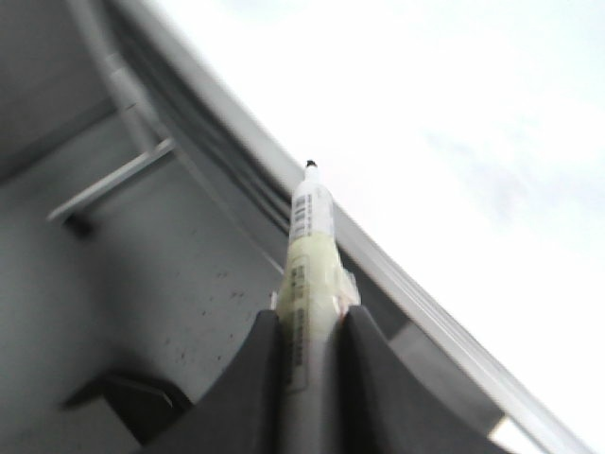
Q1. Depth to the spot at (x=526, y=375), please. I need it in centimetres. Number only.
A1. 26.5

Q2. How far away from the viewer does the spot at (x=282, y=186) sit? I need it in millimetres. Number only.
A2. 335

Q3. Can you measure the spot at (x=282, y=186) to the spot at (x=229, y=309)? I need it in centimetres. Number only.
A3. 85.6

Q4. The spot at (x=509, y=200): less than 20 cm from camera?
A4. No.

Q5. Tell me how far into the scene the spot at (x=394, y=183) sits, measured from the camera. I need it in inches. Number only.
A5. 11.3

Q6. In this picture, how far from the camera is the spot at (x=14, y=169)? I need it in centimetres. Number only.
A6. 129.9

